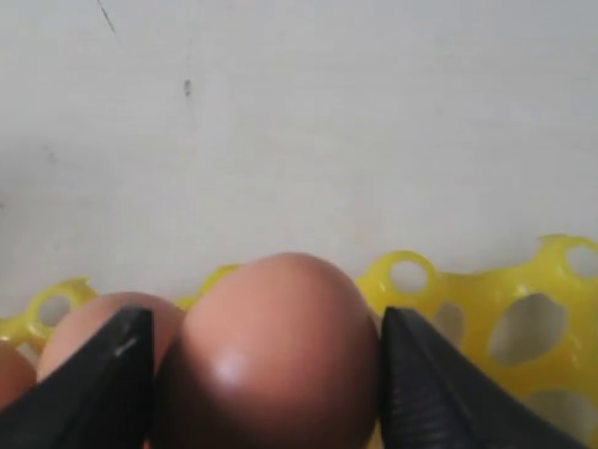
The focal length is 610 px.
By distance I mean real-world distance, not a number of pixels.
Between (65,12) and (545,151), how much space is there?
19.9 cm

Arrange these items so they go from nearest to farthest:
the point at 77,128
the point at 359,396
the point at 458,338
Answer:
the point at 359,396 → the point at 458,338 → the point at 77,128

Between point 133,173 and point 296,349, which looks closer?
point 296,349

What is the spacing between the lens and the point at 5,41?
245 millimetres

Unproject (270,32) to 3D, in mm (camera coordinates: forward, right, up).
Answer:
(245, -12, 79)

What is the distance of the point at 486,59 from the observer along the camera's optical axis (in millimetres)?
239

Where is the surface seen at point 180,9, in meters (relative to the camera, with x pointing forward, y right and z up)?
(0.249, -0.050, 0.090)

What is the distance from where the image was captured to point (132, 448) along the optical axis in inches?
4.13

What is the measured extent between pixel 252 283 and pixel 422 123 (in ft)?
0.44

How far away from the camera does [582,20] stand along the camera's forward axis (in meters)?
0.24

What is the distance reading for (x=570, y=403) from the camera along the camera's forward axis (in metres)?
0.19

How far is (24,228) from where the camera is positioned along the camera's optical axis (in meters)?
0.22

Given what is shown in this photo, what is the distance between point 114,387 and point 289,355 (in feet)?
0.10

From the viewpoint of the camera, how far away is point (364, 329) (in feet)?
0.39

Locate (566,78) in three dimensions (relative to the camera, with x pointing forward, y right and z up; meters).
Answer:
(0.236, 0.102, 0.056)

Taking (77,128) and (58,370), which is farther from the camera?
(77,128)

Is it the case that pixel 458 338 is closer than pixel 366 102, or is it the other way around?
pixel 458 338

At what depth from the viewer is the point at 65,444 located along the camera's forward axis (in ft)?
0.24

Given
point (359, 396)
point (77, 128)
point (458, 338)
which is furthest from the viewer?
point (77, 128)

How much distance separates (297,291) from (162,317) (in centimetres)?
4.0

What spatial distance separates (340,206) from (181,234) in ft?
0.19

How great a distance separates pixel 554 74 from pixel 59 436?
22.2 centimetres

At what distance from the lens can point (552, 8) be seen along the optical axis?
0.25 metres
